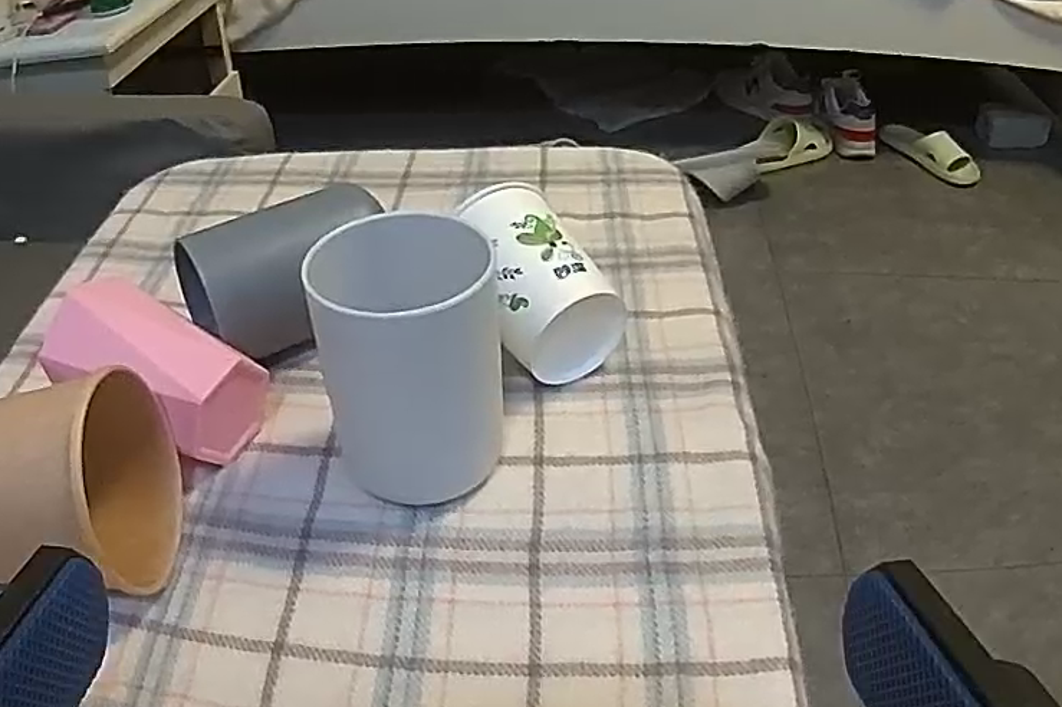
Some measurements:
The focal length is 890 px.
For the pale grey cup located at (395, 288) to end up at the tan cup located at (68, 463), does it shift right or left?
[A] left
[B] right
[A] left
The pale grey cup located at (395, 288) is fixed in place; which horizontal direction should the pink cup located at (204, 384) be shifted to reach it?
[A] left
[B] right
[B] right
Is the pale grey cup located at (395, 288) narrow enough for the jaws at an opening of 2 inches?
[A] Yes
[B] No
[B] No
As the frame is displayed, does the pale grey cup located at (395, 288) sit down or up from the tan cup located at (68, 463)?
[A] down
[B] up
[B] up
